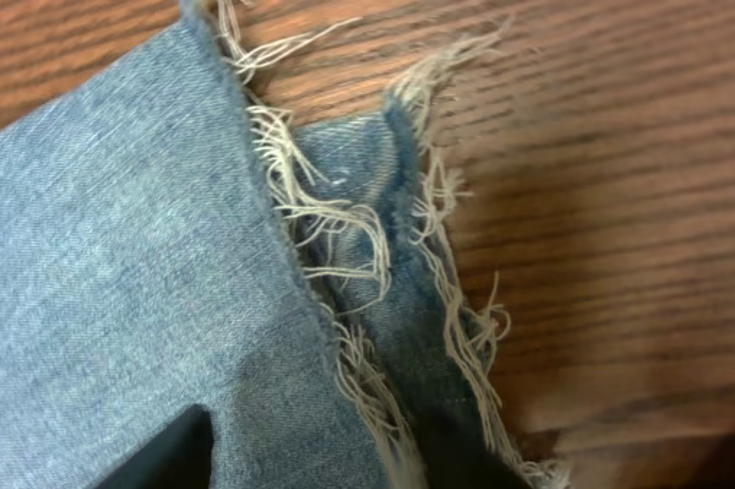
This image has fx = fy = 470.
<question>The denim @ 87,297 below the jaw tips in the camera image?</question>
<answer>No.</answer>
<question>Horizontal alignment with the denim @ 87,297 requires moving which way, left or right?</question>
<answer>Left, no doubt.</answer>
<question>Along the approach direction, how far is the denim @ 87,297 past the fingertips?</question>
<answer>3.7 cm from the fingertips.</answer>
